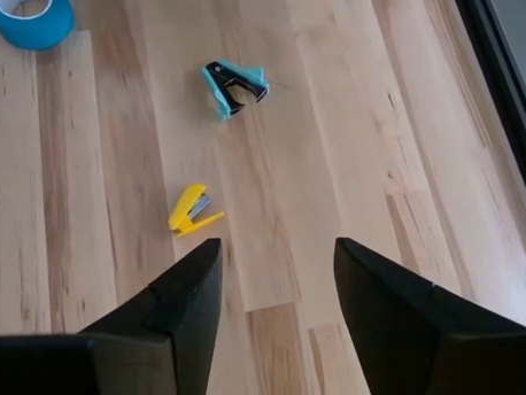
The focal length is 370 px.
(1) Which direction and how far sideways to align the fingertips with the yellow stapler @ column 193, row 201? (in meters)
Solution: 0.051 to the left
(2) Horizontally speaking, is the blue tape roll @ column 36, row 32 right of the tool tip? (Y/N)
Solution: N
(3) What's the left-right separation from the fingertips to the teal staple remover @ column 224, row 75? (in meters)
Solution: 0.031 to the left
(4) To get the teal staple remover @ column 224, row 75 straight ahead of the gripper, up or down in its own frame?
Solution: up
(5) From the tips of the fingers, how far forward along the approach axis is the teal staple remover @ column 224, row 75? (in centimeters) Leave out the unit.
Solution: 22.5
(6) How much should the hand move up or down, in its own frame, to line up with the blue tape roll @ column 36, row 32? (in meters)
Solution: 0.069 up
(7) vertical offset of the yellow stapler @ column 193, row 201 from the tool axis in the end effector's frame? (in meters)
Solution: 0.048 down
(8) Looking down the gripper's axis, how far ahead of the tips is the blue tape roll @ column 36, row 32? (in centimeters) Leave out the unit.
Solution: 21.7
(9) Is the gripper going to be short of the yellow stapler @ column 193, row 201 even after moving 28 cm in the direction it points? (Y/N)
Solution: N
